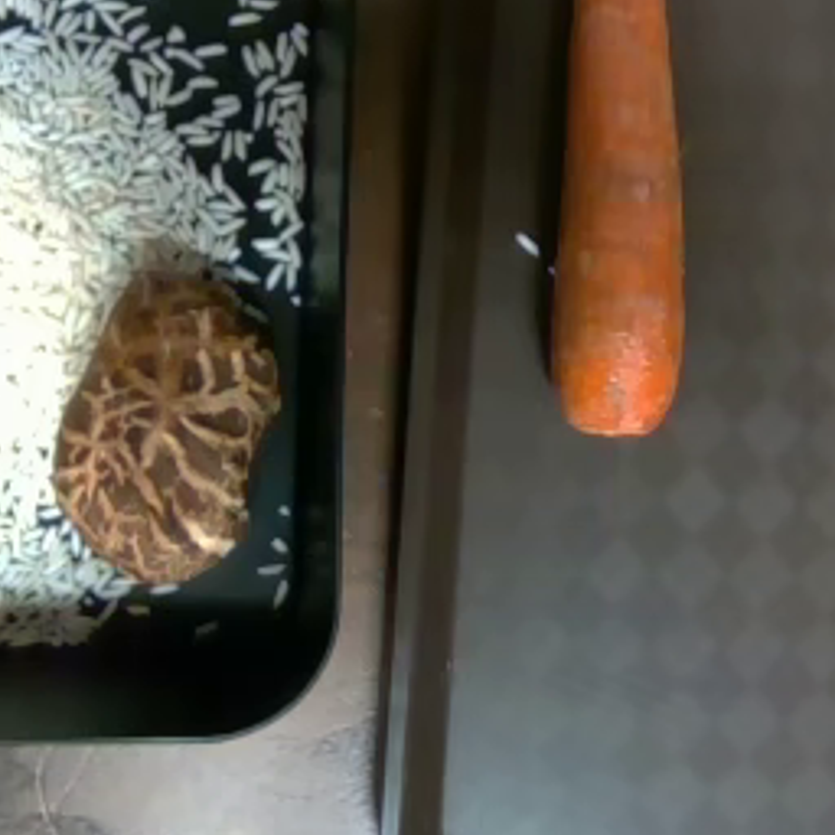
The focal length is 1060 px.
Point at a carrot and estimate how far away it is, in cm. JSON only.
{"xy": [618, 331], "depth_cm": 22.3}
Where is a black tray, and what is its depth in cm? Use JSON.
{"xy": [190, 670], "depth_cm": 23.4}
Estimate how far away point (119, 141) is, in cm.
23.2
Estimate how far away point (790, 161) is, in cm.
25.6
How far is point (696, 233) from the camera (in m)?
0.25
